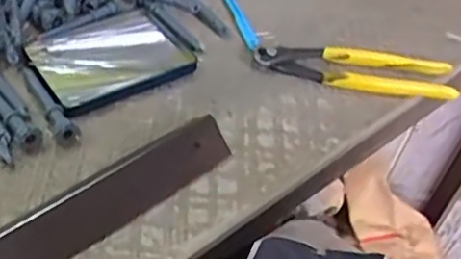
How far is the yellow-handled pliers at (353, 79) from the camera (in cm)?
52.3
